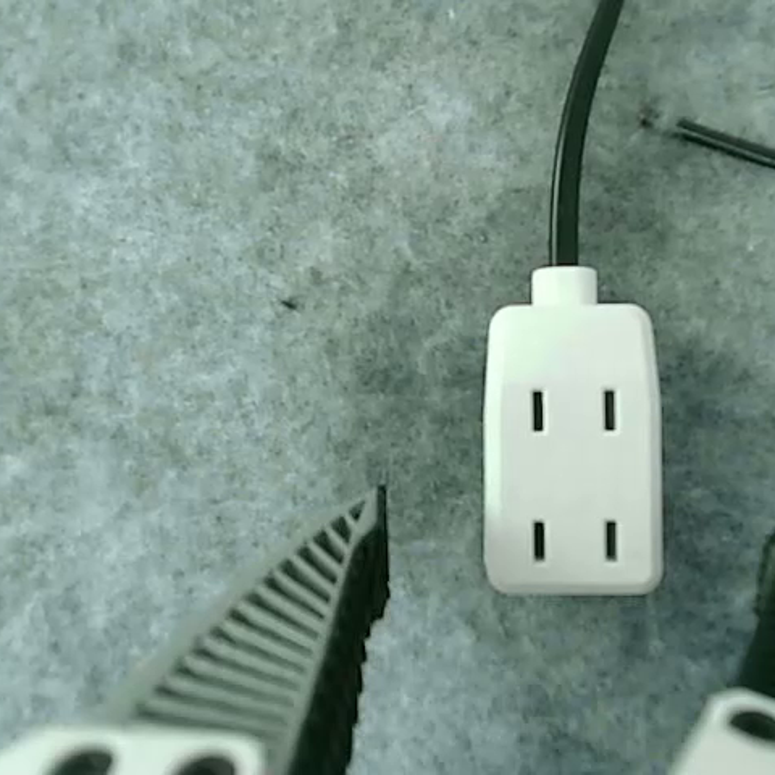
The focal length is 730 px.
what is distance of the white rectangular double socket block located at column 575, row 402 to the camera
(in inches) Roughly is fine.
5 inches
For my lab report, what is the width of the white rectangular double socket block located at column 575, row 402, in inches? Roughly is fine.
1 inch
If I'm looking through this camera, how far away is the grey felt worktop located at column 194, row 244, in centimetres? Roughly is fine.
15 centimetres
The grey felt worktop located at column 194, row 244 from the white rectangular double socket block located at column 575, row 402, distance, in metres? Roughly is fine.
0.08 metres
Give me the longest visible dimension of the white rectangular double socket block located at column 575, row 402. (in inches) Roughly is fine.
2 inches
